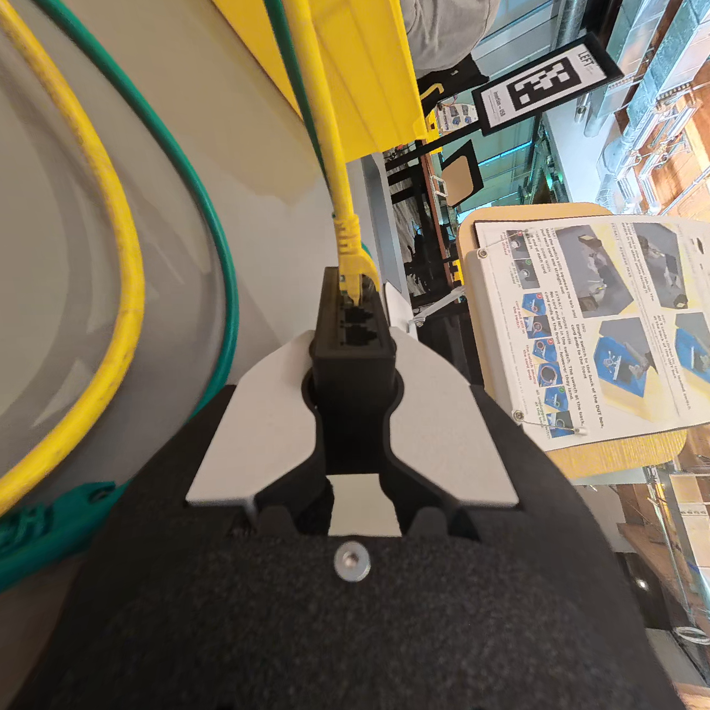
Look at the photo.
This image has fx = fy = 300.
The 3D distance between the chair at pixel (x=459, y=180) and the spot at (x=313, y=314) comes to 282 centimetres.
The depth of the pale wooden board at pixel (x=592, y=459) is 34 centimetres.
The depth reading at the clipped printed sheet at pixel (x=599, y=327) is 37 centimetres.
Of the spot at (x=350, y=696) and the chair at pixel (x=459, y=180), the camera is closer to the spot at (x=350, y=696).
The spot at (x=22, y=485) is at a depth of 6 centimetres.
